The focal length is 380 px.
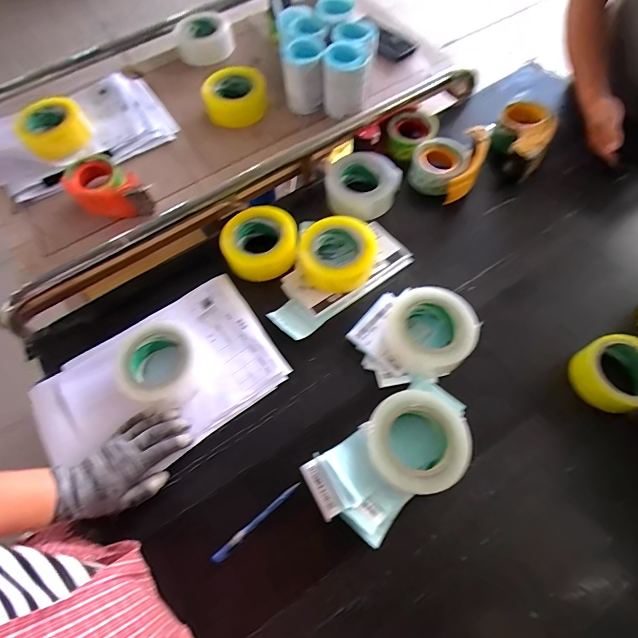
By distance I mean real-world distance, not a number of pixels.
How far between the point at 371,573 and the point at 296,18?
3.123 ft

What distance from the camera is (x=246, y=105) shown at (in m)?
0.765

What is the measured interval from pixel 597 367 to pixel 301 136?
0.653m

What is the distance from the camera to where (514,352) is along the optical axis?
0.561 metres

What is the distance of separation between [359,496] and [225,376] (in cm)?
25.3

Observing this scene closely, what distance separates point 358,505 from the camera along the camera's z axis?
467 mm

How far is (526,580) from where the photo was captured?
0.446m

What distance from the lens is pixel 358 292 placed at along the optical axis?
625 millimetres

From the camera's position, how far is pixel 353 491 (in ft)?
1.560

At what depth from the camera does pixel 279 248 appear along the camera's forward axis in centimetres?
62.3

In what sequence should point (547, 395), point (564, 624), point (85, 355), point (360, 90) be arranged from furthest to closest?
1. point (360, 90)
2. point (85, 355)
3. point (547, 395)
4. point (564, 624)

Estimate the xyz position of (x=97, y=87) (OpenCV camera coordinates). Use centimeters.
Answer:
(-43.4, -45.3, 74.1)

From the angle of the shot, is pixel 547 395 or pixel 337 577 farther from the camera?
pixel 547 395

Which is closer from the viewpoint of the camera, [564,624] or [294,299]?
[564,624]

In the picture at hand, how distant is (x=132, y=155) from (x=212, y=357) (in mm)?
435

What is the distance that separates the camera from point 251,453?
0.525 m

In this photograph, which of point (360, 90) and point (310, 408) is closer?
point (310, 408)

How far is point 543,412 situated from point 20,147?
105.6cm

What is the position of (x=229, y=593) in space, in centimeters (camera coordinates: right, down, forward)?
(-10.8, 32.9, 45.2)

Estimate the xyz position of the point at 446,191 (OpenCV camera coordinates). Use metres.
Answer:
(0.229, -0.229, 0.681)

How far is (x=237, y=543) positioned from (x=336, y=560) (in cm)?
12.6

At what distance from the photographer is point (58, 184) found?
2.223 feet

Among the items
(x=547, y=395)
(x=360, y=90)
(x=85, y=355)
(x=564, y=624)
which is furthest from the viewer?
(x=360, y=90)
